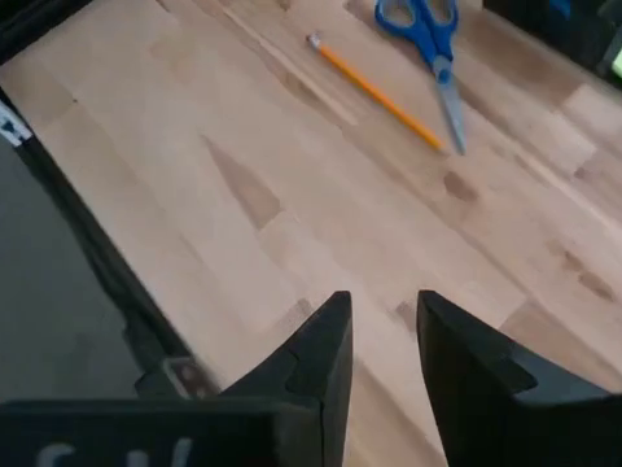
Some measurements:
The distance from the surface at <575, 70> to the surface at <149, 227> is 0.406 metres.
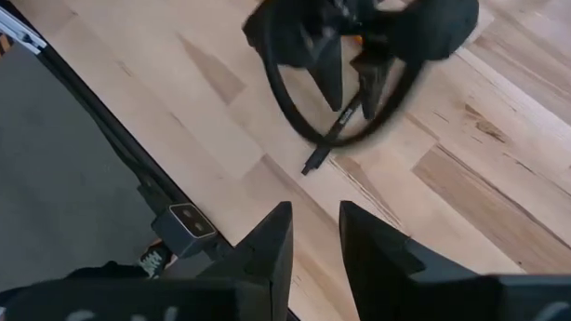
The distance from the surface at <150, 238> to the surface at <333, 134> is 1.105 metres.
